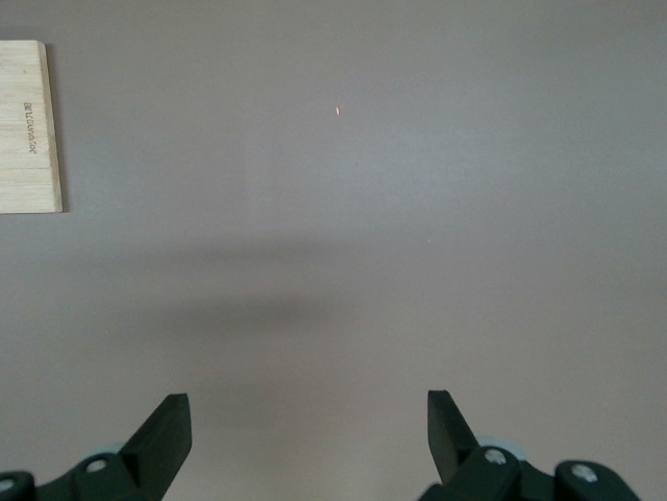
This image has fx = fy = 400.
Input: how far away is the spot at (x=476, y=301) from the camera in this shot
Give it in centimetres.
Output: around 62.0 cm
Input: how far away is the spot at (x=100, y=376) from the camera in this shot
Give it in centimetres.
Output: around 63.9 cm
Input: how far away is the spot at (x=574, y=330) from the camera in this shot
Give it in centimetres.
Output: around 62.4 cm
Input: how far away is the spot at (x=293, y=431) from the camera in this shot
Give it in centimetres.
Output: around 64.9 cm
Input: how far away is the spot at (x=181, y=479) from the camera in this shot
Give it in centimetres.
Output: around 66.1 cm
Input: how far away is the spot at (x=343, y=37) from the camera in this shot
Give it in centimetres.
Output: around 57.2 cm
